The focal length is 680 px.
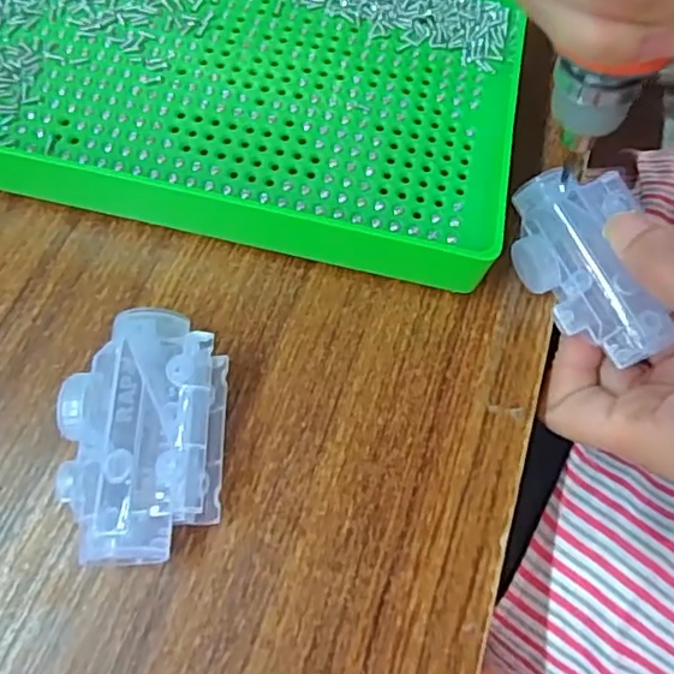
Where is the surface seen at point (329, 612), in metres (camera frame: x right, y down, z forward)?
(-0.002, 0.074, 0.214)

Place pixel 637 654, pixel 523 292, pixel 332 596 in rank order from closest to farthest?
1. pixel 332 596
2. pixel 523 292
3. pixel 637 654

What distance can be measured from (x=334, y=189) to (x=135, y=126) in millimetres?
81

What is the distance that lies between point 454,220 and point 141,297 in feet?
0.378

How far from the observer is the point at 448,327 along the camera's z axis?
0.791 ft

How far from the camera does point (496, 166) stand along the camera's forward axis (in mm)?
245

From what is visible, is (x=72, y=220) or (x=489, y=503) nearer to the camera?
(x=489, y=503)

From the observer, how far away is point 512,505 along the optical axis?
0.223 m

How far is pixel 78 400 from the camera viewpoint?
0.705ft

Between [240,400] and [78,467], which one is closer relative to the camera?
[78,467]

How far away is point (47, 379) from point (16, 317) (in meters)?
0.026

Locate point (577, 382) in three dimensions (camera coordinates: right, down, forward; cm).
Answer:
(8.4, 1.3, 24.3)

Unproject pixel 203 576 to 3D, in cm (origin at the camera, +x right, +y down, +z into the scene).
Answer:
(-3.9, 6.6, 21.6)

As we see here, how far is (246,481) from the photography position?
0.224m

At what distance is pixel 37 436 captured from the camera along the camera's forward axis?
0.226m

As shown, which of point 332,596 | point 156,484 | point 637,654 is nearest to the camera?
point 156,484

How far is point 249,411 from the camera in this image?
0.231 m

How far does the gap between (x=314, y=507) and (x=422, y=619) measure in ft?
0.140

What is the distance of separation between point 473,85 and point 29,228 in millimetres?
181

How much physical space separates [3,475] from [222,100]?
148mm

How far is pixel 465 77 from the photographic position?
26.2 centimetres

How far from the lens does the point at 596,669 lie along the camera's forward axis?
28.7cm

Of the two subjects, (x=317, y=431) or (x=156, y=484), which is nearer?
(x=156, y=484)
